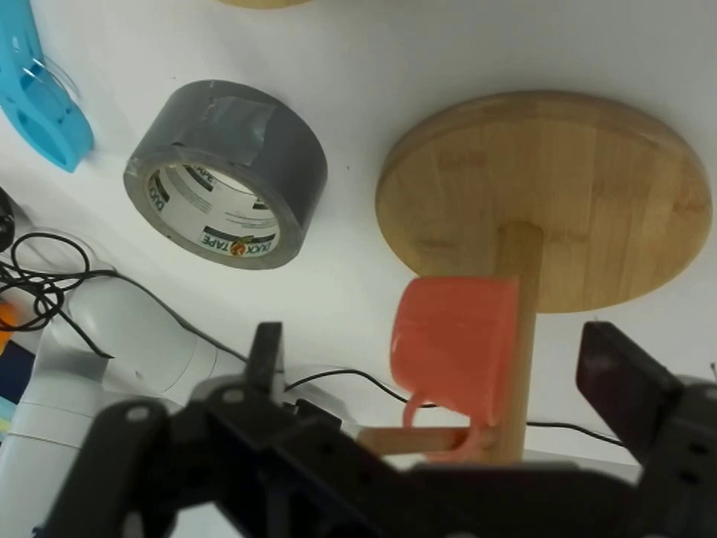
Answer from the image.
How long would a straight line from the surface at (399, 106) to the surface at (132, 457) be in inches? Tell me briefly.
Best guess: 8.2 inches.
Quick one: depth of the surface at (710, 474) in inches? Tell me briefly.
3.5 inches from the camera.
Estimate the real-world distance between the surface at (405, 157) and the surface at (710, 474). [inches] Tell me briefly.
About 7.8 inches, straight-line.
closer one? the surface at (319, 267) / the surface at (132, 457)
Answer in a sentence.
The surface at (132, 457) is nearer the lens.
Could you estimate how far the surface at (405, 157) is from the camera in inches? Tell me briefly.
10.4 inches.
